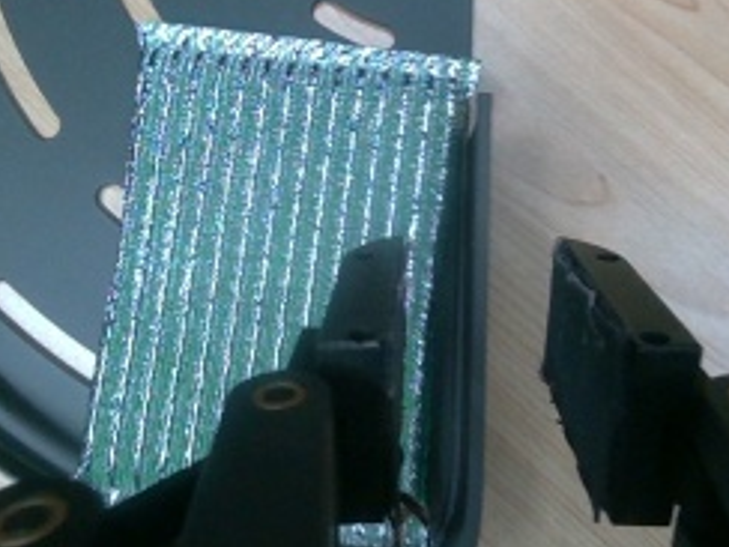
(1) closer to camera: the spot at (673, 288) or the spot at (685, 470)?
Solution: spot at (685, 470)
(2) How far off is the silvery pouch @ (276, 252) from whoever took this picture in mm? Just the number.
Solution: 164
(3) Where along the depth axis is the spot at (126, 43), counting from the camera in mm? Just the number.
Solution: 192
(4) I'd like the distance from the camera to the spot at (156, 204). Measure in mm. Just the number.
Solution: 169
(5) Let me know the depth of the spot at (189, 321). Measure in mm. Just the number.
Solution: 166
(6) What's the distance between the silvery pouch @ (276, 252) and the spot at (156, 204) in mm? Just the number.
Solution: 33
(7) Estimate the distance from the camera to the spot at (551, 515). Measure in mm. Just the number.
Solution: 176
